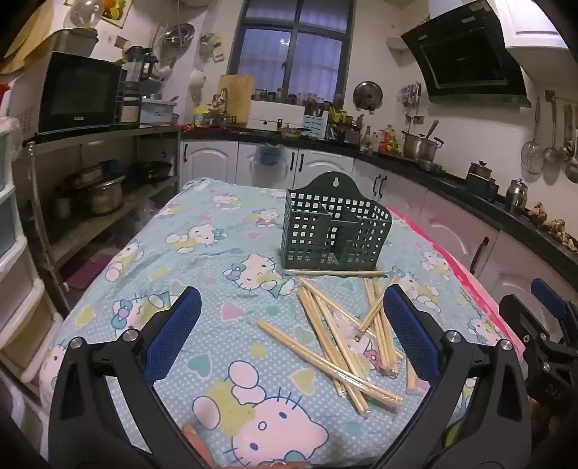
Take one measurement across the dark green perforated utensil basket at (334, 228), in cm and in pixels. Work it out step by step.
Real size ≈ 17.2 cm
Opposite edges: (335, 269), (337, 172)
Apparent size = √((337 - 335)² + (269 - 172)²) = 97 px
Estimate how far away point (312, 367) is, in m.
0.203
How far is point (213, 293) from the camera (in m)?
0.286
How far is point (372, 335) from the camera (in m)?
0.249
